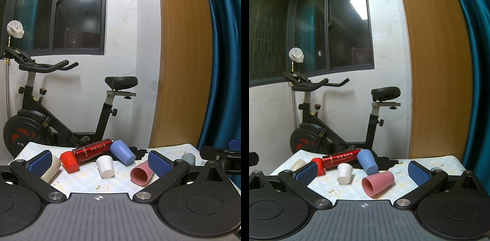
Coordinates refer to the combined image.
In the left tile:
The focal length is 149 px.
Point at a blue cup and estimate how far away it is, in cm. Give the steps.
Location: (122, 154)
Edge pixels: (112, 142), (132, 162)
Apparent size = sqrt((132 - 112)**2 + (162 - 142)**2) = 28 px
Physical size ~ 11.6 cm
Distance = focal length * physical size / apparent size = 149 * 11.6 / 28 = 61.7 cm
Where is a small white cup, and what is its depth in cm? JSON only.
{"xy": [106, 166], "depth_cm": 48.3}
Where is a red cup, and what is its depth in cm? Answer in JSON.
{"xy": [69, 162], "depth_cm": 49.9}
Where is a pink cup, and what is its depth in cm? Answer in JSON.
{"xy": [141, 174], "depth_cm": 47.7}
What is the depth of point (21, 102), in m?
1.213
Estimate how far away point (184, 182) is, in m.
0.083
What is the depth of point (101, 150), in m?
0.592
